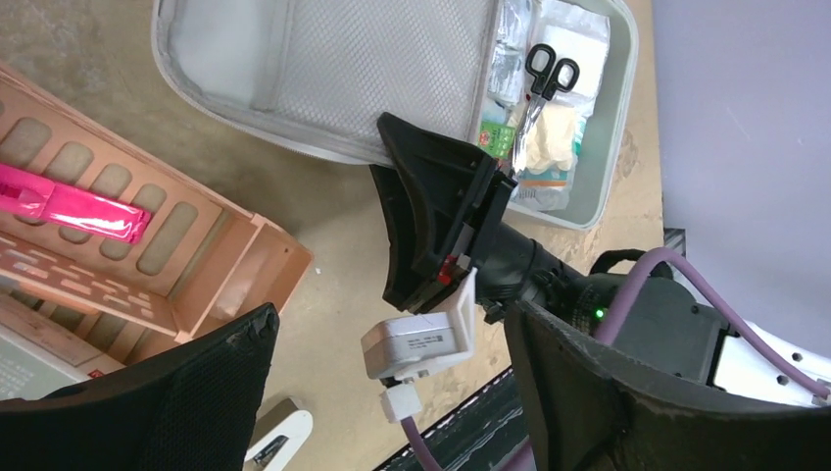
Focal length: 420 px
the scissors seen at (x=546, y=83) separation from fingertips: 0.38m
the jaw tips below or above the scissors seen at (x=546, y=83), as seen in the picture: below
